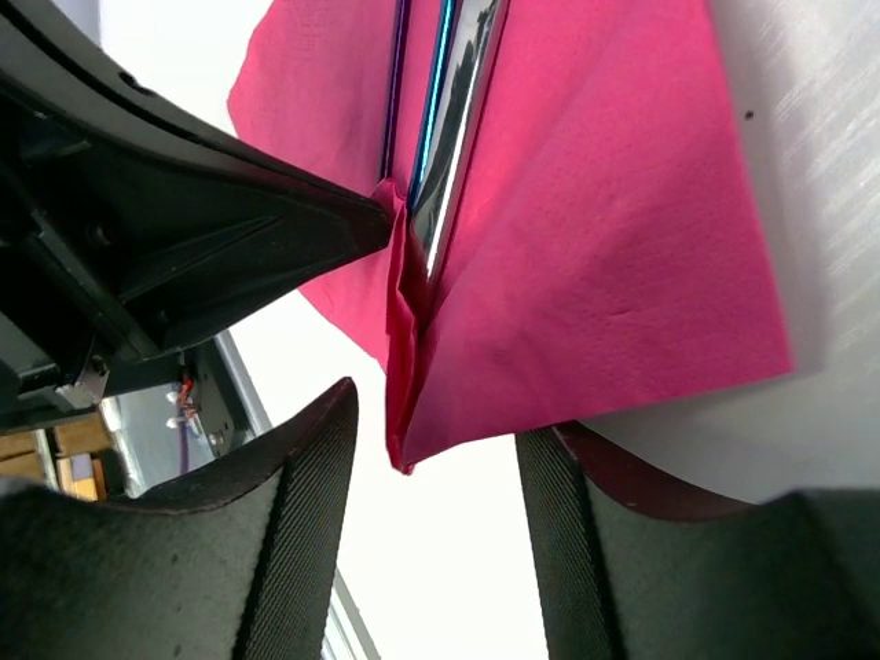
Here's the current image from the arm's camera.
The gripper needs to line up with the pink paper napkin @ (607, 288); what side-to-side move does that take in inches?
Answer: 1.4 in to the right.
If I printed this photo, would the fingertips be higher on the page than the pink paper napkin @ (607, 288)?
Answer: No.
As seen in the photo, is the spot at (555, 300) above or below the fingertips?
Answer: Above.
